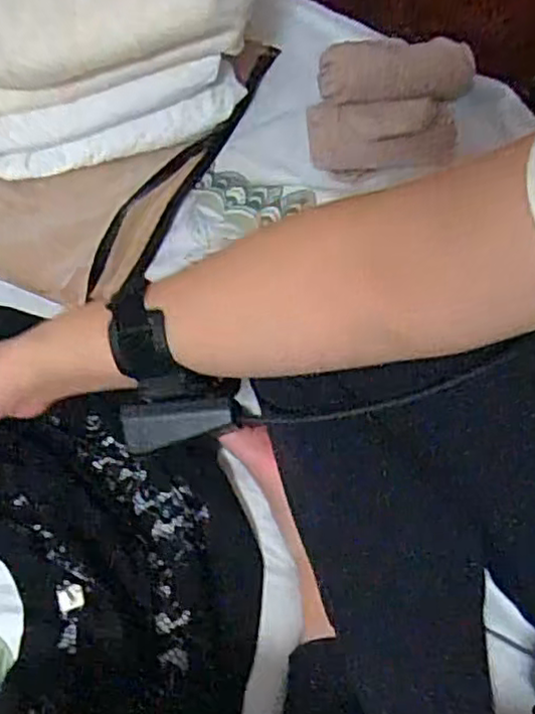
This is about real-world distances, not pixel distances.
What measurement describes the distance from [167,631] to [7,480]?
0.166 m

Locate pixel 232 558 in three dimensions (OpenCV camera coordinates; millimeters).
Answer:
(-27, 152, 472)

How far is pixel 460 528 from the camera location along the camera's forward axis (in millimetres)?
451

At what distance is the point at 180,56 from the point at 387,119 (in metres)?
0.177

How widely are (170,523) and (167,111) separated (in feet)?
1.185

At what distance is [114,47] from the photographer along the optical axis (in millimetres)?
549

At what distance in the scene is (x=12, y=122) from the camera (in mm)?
593

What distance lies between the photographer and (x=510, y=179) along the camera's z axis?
0.307m

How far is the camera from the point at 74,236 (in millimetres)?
570

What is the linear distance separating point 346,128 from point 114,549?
1.302ft

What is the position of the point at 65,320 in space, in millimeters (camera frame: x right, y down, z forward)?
(-118, -18, 377)

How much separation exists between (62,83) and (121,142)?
6.8cm

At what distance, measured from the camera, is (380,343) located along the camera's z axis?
341 mm

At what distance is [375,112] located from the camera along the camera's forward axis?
60.8cm

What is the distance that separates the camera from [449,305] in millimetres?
320

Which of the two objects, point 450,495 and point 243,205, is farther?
point 243,205

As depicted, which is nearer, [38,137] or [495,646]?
[495,646]

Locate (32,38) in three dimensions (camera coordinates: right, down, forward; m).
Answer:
(-0.186, -0.237, 0.542)

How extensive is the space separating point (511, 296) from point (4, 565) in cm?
37.5

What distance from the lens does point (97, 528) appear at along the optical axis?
469 millimetres
